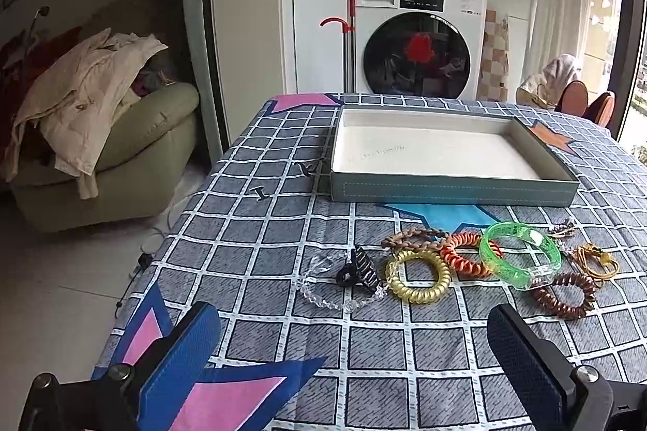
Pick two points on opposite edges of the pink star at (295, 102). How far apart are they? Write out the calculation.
Actual size ≈ 12.5 cm
Endpoints: (271, 105), (334, 98)
Apparent size = √((334 − 271)² + (105 − 98)²) = 63 px
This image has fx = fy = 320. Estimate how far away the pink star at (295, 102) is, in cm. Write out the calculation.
Depth = focal length × actual size / apparent size = 320 × 12.5 / 63 = 63.5 cm
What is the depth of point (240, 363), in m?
0.188
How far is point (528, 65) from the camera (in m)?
1.185
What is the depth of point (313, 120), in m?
0.523
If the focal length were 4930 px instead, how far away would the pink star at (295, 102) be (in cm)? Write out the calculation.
Depth = focal length × actual size / apparent size = 4930 × 12.5 / 63 = 978.2 cm
